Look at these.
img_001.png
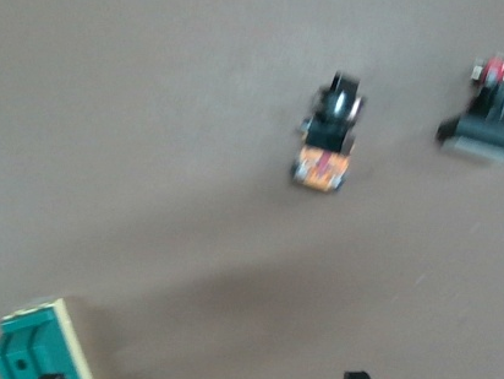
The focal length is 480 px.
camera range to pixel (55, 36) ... 0.350 m.
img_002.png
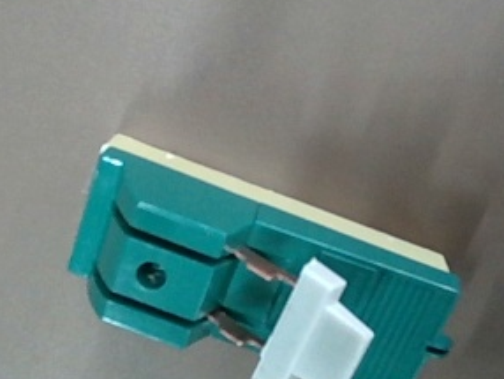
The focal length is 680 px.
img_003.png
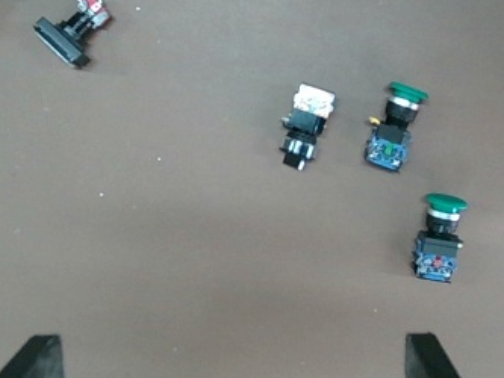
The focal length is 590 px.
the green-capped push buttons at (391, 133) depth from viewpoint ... 0.529 m.
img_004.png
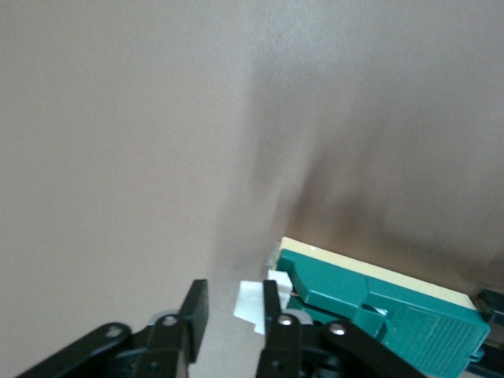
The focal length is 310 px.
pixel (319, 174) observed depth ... 0.181 m.
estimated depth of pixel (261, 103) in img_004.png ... 0.176 m.
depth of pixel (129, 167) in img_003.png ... 0.574 m.
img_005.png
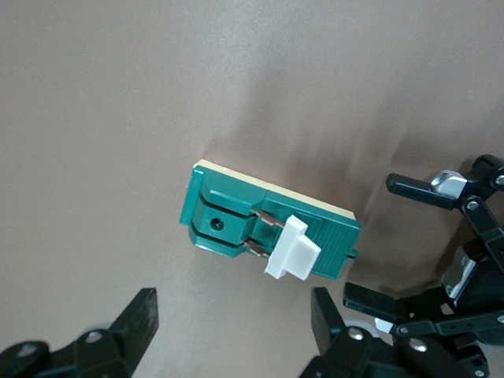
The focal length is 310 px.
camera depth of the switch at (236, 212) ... 0.185 m.
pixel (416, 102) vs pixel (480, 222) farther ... Pixel (416, 102).
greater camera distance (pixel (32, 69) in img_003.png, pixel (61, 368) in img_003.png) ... Pixel (32, 69) in img_003.png.
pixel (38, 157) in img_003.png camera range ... 0.579 m.
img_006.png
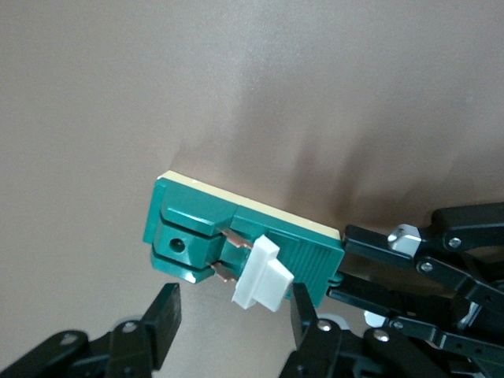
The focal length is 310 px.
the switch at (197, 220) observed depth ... 0.156 m.
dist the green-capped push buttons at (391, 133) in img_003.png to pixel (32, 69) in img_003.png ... 0.348 m.
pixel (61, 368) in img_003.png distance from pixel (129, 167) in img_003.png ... 0.426 m.
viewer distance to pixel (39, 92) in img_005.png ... 0.223 m.
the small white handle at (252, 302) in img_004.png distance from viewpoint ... 0.147 m.
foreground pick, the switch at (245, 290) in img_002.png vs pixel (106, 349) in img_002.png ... The switch at (245, 290) in img_002.png.
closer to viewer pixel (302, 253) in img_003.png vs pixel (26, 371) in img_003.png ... Pixel (26, 371) in img_003.png.
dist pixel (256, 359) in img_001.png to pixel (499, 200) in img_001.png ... 0.219 m.
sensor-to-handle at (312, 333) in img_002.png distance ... 0.186 m.
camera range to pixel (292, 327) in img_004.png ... 0.113 m.
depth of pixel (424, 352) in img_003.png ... 0.137 m.
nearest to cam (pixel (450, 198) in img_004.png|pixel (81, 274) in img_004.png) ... Pixel (450, 198) in img_004.png.
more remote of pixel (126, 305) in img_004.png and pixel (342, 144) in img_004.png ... Pixel (126, 305) in img_004.png.
